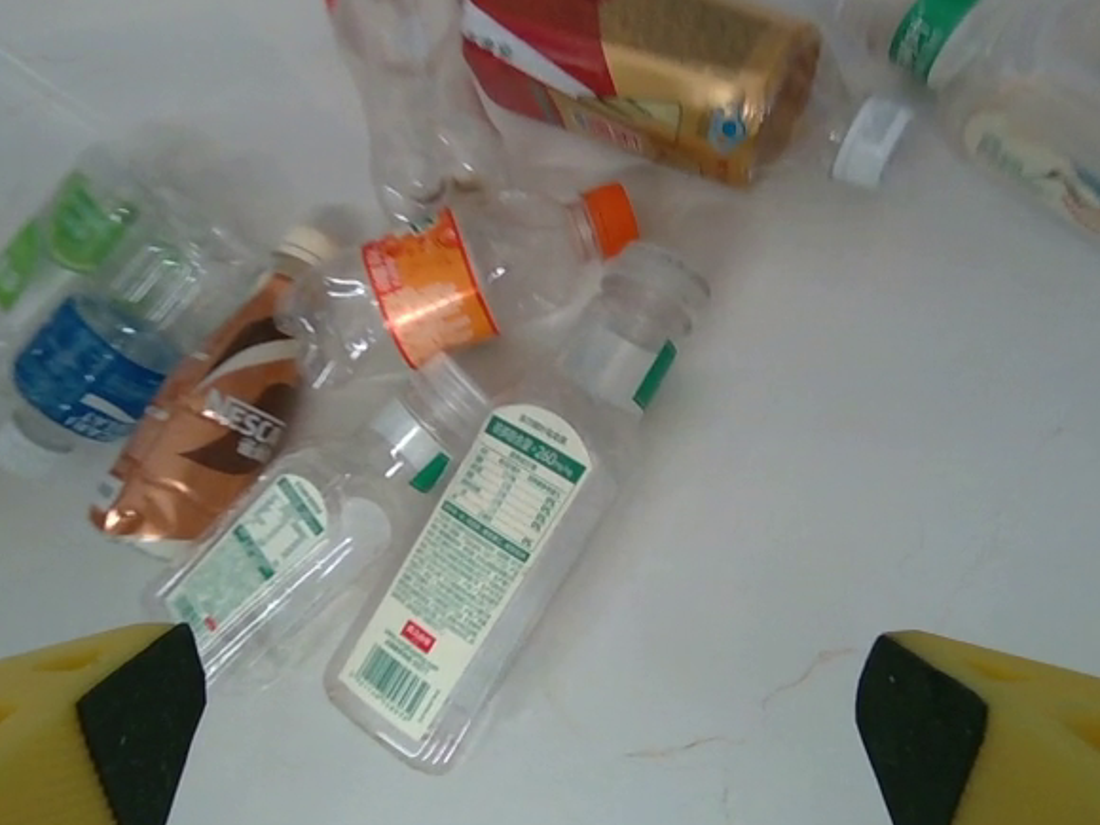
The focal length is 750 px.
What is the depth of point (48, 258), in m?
0.369
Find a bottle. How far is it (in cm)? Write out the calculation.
Pixel: (420, 664)
Endpoints: (376, 736), (674, 254)
Size in pixels = sqrt((674 - 376)^2 + (736 - 254)^2) = 567 px
Real size ≈ 20.2 cm
Depth = focal length * real size / size in pixels = 750 * 20.2 / 567 = 26.7 cm
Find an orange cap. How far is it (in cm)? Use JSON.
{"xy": [609, 207], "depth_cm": 30.9}
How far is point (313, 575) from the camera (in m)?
0.286
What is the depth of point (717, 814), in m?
0.274
